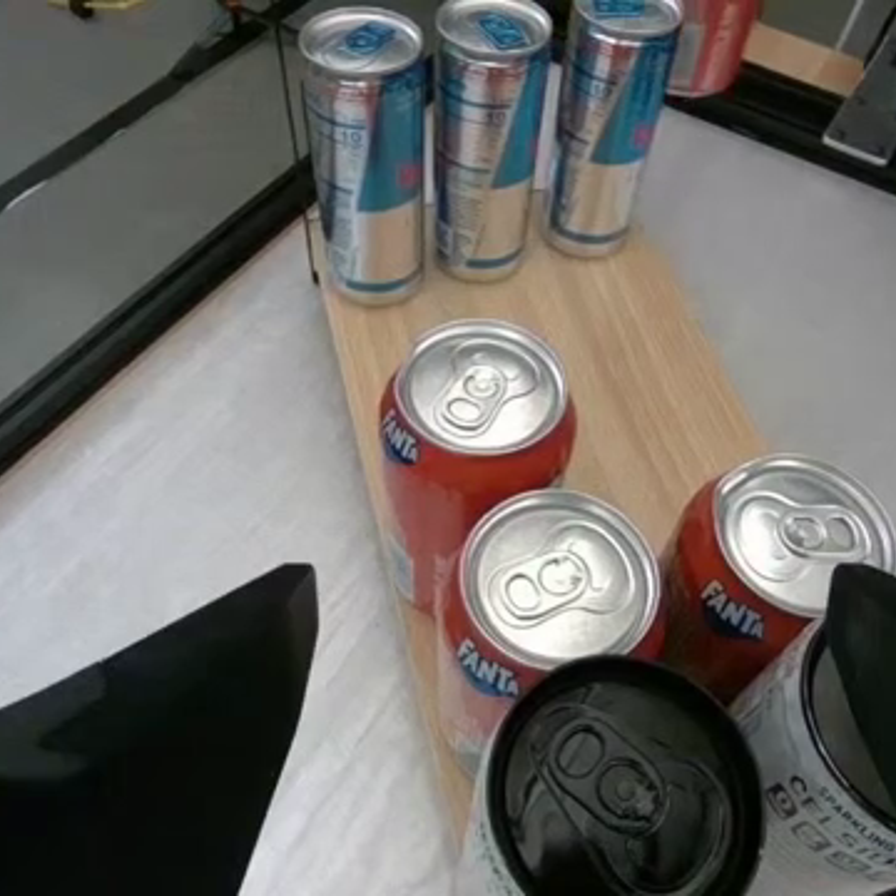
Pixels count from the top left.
Operator: Tell me the horizontal and vertical moves to align the end effector with the silver Diet can at pixel (362, 46). (in cm)
Robot: 6.6 left, 10.2 up
Operator: From the tips of the fingers, how far forward along the approach axis is the black-topped can at pixel (616, 812)? (in cm) Just the number.
Robot: 2.4
Operator: How much lateral travel brings the tool tip in line with the black-topped can at pixel (616, 812)? (in cm)
Robot: 1.3 right
Operator: How far ahead of your fingertips is the silver Diet can at pixel (362, 46), counting only the way the gripper faces? (in cm) Just the number.
Robot: 27.7
